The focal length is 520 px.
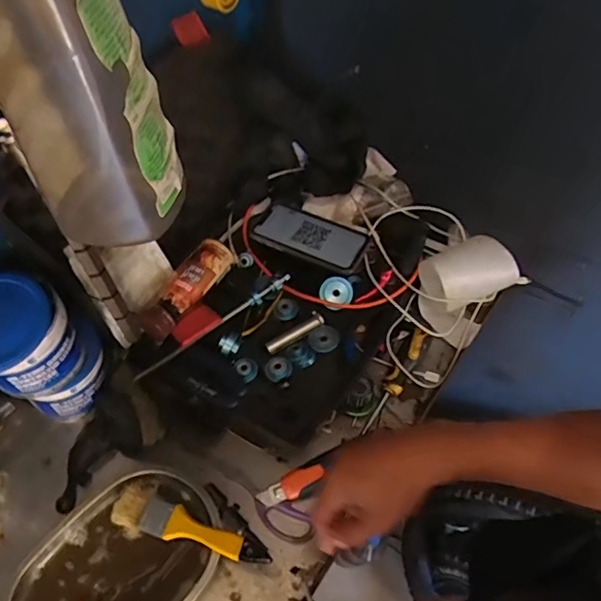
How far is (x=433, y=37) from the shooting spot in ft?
1.73

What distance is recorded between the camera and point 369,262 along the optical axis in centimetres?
70.5

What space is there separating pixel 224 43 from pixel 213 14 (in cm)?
3.2

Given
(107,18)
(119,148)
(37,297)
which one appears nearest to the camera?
(107,18)

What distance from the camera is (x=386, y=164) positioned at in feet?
2.42

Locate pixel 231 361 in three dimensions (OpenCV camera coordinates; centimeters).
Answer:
(-8.3, 7.4, 63.0)

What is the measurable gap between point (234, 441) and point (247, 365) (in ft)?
0.29

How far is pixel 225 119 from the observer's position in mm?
644

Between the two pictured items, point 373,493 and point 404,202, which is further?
point 404,202

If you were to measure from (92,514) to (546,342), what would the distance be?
680 millimetres

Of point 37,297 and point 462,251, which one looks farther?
point 462,251

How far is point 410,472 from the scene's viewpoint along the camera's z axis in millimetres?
450

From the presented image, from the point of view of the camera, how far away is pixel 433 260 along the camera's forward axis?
0.67 m

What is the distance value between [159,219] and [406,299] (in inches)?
19.43

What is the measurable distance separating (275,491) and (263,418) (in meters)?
0.08

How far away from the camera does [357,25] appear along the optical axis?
613 mm

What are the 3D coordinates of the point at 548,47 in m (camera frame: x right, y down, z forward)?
(0.211, -0.215, 0.443)

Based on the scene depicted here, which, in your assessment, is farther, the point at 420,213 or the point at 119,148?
the point at 420,213

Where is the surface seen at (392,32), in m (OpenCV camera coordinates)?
(0.101, -0.296, 0.573)

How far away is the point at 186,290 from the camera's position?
0.63 metres

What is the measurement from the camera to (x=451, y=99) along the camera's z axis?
0.63m

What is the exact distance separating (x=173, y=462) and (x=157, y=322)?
0.16 meters

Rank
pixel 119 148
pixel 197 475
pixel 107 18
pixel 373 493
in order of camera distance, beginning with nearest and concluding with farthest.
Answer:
1. pixel 107 18
2. pixel 119 148
3. pixel 373 493
4. pixel 197 475
